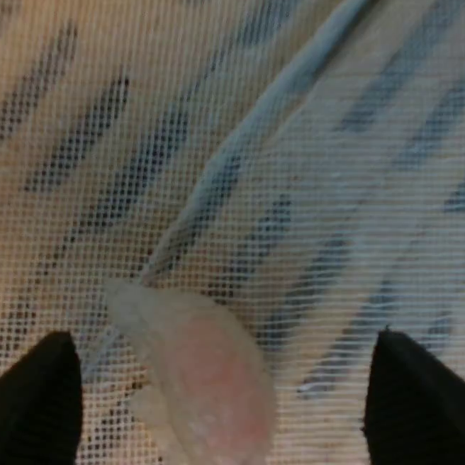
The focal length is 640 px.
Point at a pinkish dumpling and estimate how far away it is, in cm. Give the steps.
Pixel: (203, 372)
Edges: (147, 382), (263, 355)
Apparent size = √((263 - 147)² + (382 - 355)²) = 119 px
True size ≈ 2.4 cm
Distance from the camera = focal length × true size / apparent size = 640 × 2.4 / 119 = 12.9 cm
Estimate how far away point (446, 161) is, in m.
0.137
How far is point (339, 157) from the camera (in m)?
0.136
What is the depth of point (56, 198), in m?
0.133
